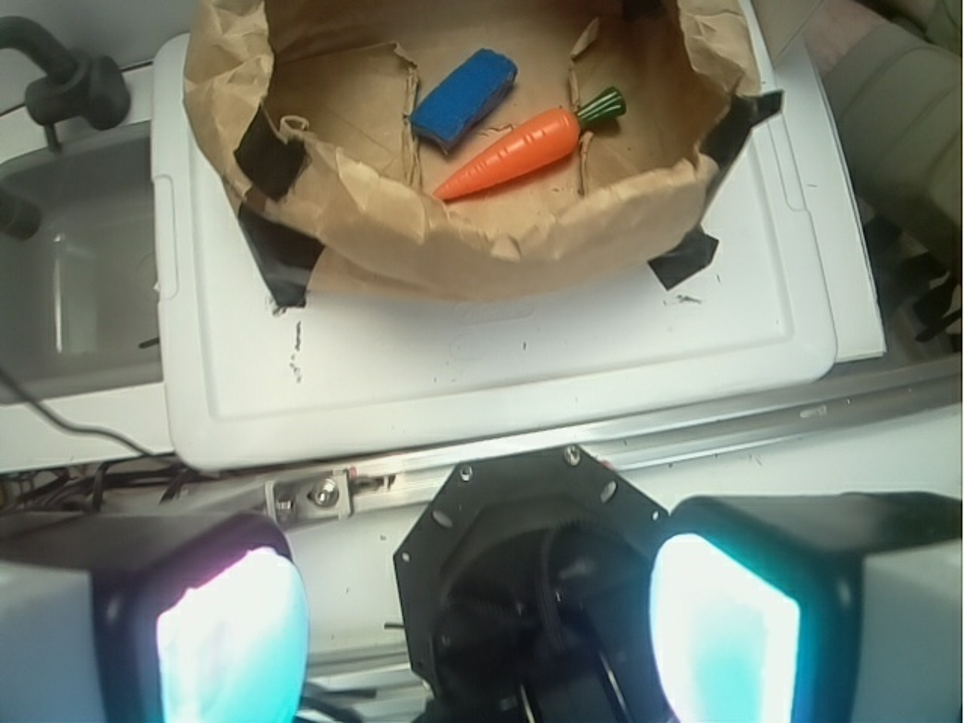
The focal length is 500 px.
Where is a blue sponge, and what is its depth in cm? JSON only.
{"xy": [473, 89], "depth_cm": 29.3}
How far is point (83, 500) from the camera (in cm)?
31.9
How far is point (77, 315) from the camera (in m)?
0.385
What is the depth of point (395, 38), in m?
0.316
